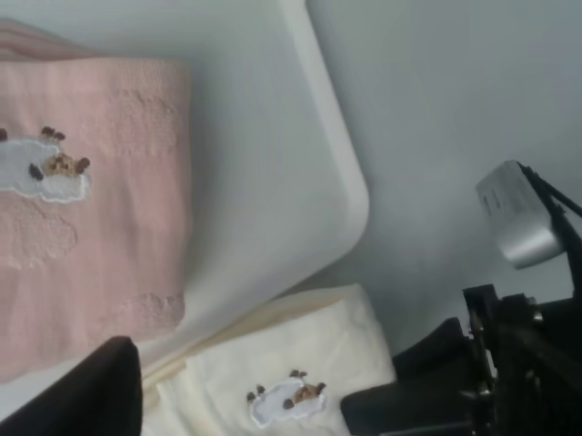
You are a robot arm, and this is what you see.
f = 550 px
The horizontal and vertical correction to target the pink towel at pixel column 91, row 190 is 0.082 m to the left and 0.003 m up.
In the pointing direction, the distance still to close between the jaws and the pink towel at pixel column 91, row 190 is 0.102 m.
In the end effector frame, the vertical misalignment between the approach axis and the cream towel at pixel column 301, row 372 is 0.119 m down.
